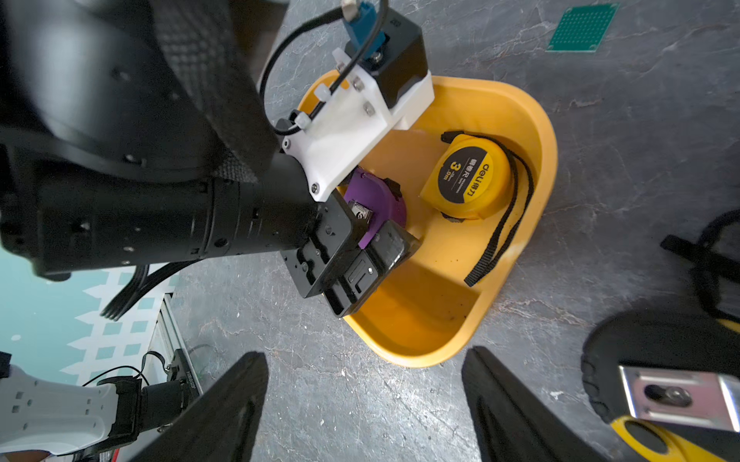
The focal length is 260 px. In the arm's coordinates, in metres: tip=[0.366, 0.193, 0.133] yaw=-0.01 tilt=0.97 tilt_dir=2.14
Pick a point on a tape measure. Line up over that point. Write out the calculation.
Tape measure: at (466, 188)
Spot straight below the gripper: (434, 352)
Gap right in the picture ≈ 0.017 m
Gap up in the picture ≈ 0.095 m
Picture right, in the arm's axes = (cos(yaw), sin(yaw)) = (cos(-0.01), sin(-0.01)) = (1.000, -0.010)
Picture up, in the arm's axes = (-sin(yaw), cos(yaw)) = (0.010, 1.000)
Move = gap right × picture right + gap up × picture up = 0.017 × (1.000, -0.010) + 0.095 × (0.010, 1.000) = (0.018, 0.095) m
Goal = tip + move = (0.366, 0.193) + (0.018, 0.095) = (0.384, 0.288) m
Length of the move = √(0.018² + 0.095²) = 0.097 m
Lined up to begin with (within 0.02 m)? 0.097 ≥ 0.02, so no
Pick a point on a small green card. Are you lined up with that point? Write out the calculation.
Small green card: at (584, 21)
Spot straight below the gripper: (434, 352)
Gap right in the picture ≈ 0.101 m
Gap up in the picture ≈ 0.197 m
Picture right, in the arm's axes = (cos(yaw), sin(yaw)) = (cos(-0.01), sin(-0.01)) = (1.000, -0.010)
Picture up, in the arm's axes = (-sin(yaw), cos(yaw)) = (0.010, 1.000)
Move = gap right × picture right + gap up × picture up = 0.101 × (1.000, -0.010) + 0.197 × (0.010, 1.000) = (0.103, 0.196) m
Goal = tip + move = (0.366, 0.193) + (0.103, 0.196) = (0.469, 0.389) m
Length of the move = √(0.103² + 0.196²) = 0.221 m
Lined up (within 0.02 m)? 0.221 ≥ 0.02, so no
